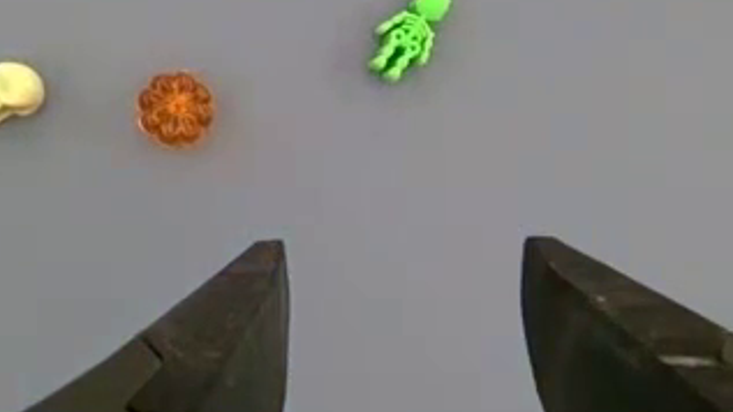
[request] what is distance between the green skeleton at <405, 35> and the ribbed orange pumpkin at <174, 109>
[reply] 7.8 centimeters
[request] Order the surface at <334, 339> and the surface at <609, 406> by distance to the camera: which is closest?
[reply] the surface at <609, 406>
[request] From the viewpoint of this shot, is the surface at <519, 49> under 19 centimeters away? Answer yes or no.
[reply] no
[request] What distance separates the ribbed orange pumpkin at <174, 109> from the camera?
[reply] 22.7 centimeters
